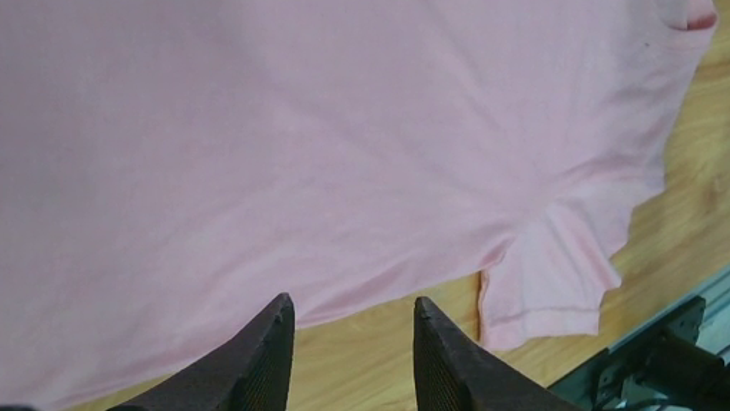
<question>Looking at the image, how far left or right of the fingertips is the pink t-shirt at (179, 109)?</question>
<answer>left 7.6 cm</answer>
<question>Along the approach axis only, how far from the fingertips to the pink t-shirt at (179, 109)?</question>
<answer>approximately 11.7 cm</answer>
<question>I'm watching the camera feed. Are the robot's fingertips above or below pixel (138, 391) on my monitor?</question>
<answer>above</answer>
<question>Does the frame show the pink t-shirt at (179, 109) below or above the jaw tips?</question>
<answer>above</answer>
